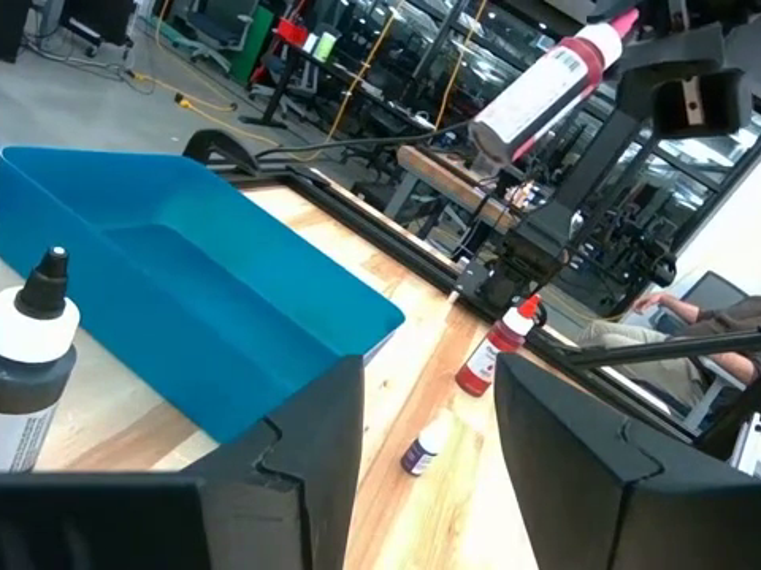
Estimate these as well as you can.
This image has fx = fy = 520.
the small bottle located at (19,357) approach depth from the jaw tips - 59 mm
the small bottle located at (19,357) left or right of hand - left
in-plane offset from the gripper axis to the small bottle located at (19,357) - 136 mm to the left; 25 mm down
